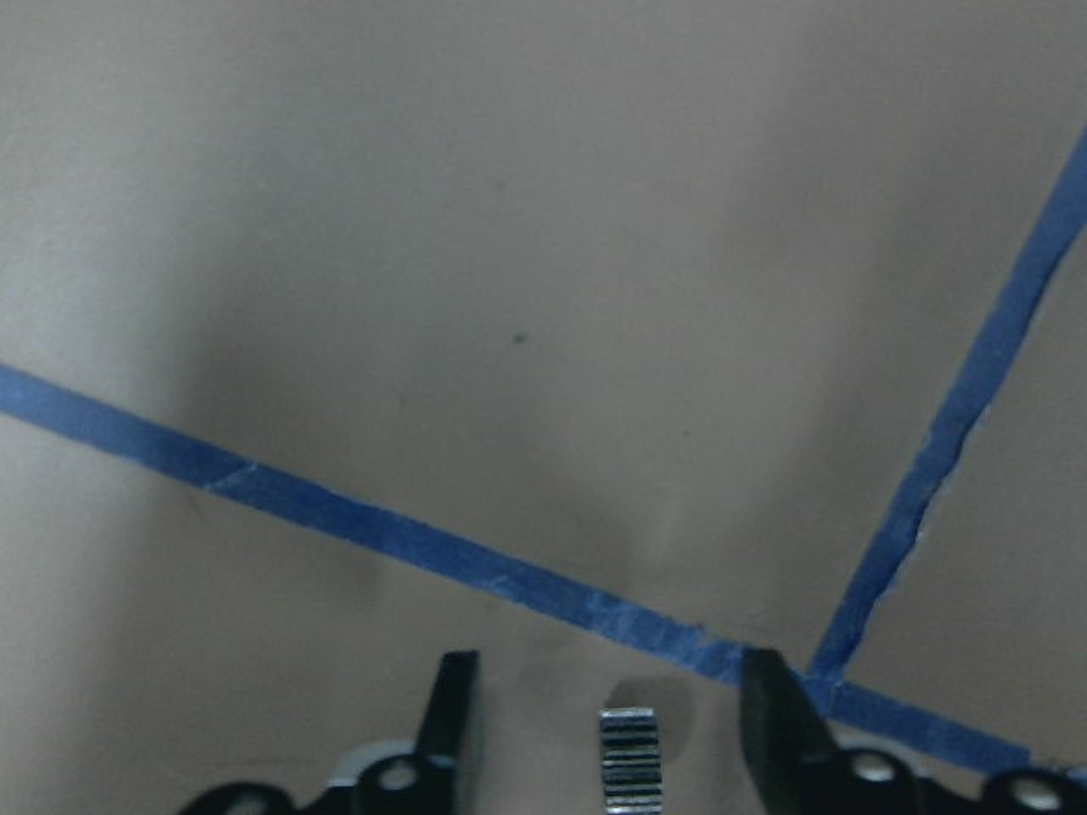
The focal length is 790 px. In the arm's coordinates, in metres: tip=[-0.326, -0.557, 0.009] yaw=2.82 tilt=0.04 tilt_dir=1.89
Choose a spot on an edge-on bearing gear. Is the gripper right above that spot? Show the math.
Edge-on bearing gear: at (629, 761)
Spot straight below the gripper: (601, 652)
Gap right in the image ≈ 0.006 m
Gap up in the image ≈ -0.027 m
Image right, in the arm's axes = (cos(yaw), sin(yaw)) = (cos(2.82), sin(2.82)) = (-0.949, 0.316)
Image up, in the arm's axes = (-sin(yaw), cos(yaw)) = (-0.316, -0.949)
Move = gap right × image right + gap up × image up = 0.006 × (-0.949, 0.316) + (-0.027) × (-0.316, -0.949) = (0.003, 0.028) m
New position = tip + move = (-0.326, -0.557) + (0.003, 0.028) = (-0.323, -0.529) m
Distance to move = √(0.003² + 0.028²) = 0.028 m
Lined up (within 0.02 m)? 0.028 ≥ 0.02, so no
